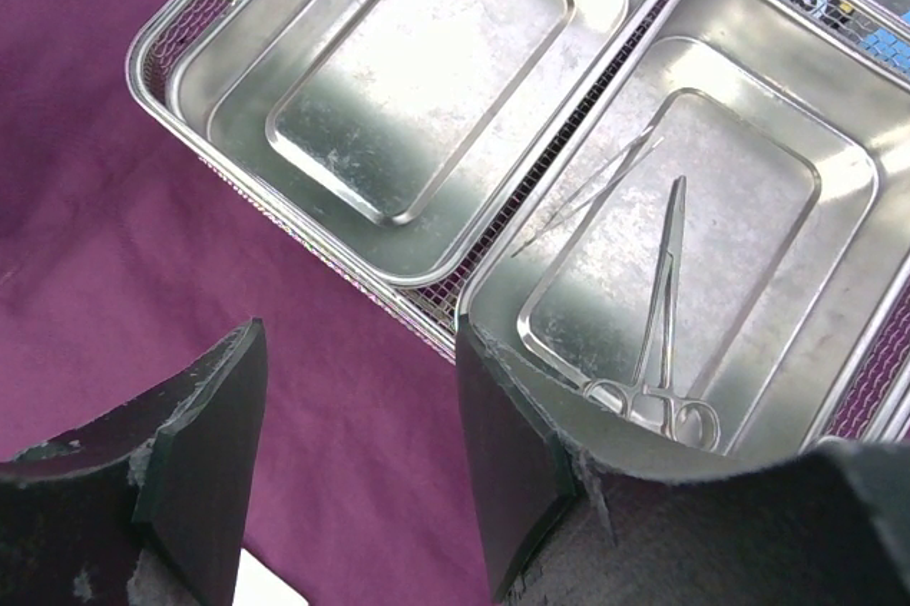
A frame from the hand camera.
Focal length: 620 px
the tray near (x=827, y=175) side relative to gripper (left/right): Right
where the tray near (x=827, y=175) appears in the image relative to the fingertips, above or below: Above
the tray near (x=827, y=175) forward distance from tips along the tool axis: 6.4 inches
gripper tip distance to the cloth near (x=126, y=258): 8.1 inches
